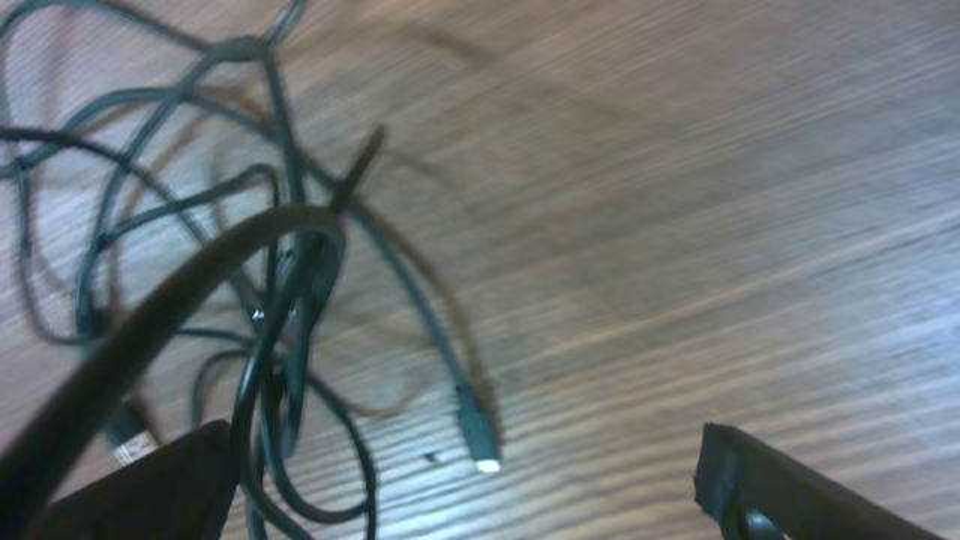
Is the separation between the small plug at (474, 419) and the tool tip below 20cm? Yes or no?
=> Yes.
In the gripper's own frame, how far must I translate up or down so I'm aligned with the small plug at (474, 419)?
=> 5.4cm down.
